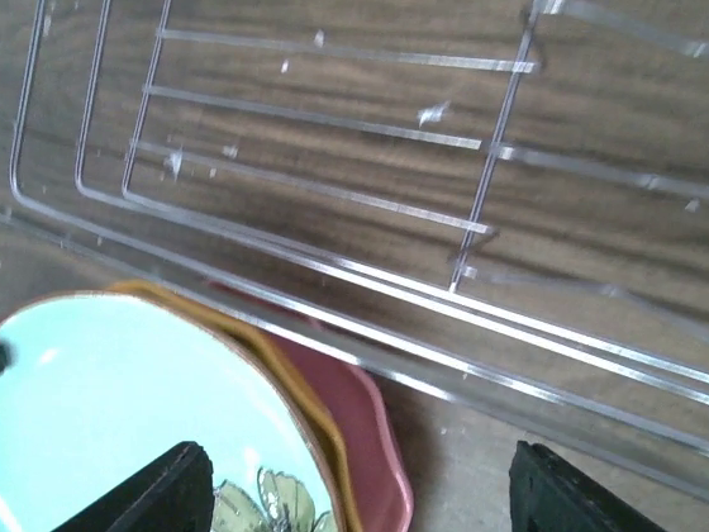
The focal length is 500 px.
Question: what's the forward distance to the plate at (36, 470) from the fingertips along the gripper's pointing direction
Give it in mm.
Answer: 112 millimetres along the approach axis.

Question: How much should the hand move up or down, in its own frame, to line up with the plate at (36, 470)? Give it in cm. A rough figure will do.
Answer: It's 11 centimetres down in the gripper's frame.

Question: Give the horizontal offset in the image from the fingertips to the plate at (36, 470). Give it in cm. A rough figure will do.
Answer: 16 centimetres left.

